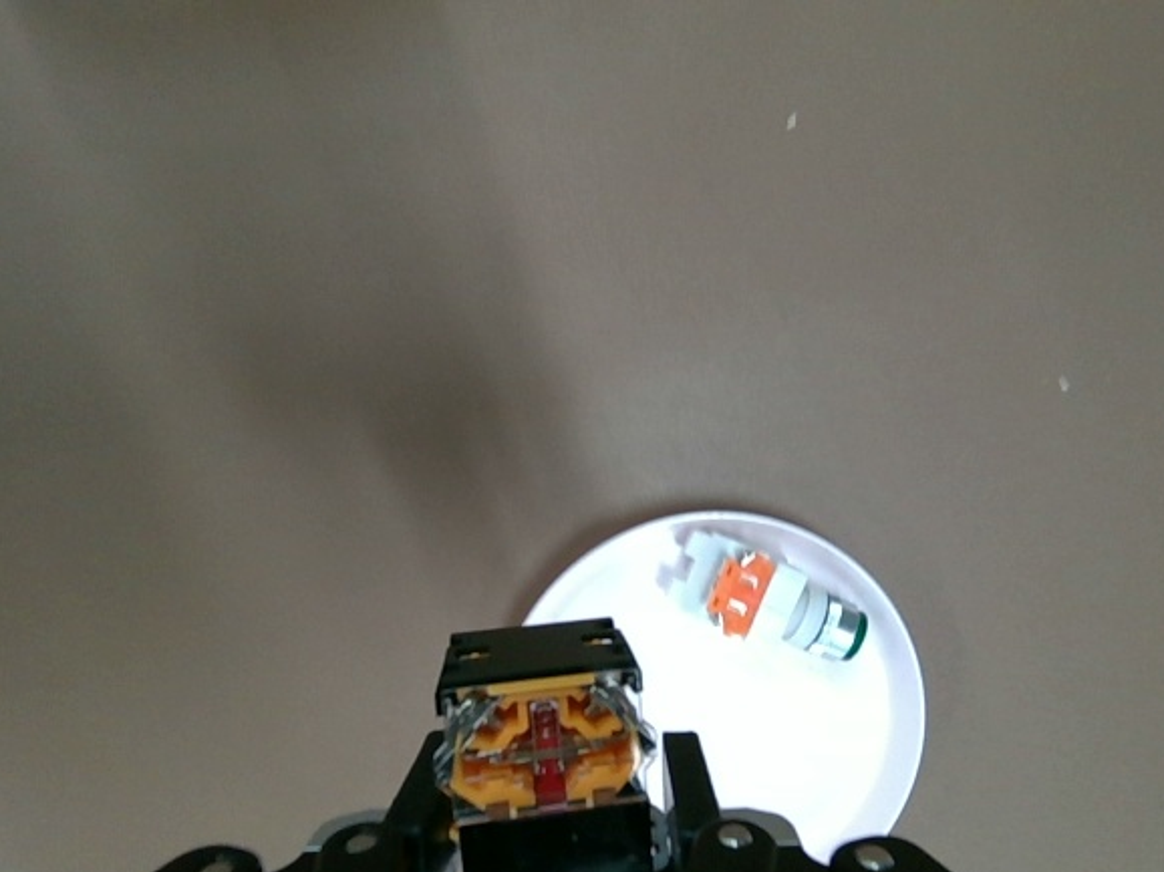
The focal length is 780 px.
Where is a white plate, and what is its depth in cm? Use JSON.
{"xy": [814, 740], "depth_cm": 34.6}
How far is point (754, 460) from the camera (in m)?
0.339
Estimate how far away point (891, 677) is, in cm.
34.0
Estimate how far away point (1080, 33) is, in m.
0.329
